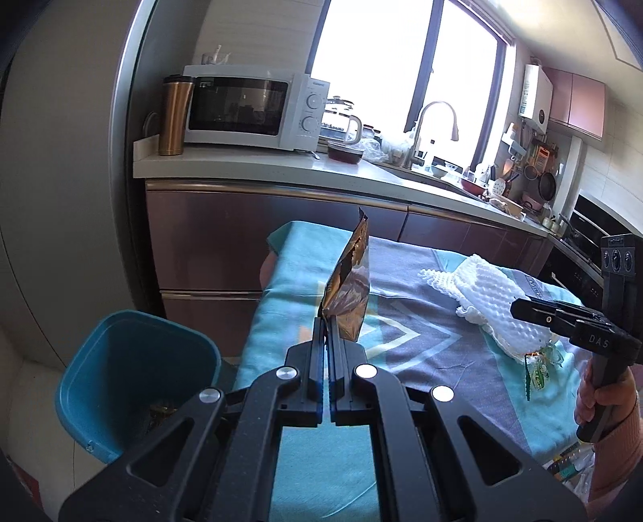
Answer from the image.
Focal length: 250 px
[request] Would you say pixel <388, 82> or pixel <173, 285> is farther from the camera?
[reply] Pixel <388, 82>
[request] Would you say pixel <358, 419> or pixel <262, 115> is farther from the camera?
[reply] Pixel <262, 115>
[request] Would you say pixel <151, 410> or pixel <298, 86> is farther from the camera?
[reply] Pixel <298, 86>
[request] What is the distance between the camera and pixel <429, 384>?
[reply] 21.1 cm
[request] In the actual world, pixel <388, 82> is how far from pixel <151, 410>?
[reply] 159.7 cm
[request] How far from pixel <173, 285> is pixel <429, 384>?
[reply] 66.2 cm
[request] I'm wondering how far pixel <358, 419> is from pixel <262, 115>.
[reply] 73.0 cm
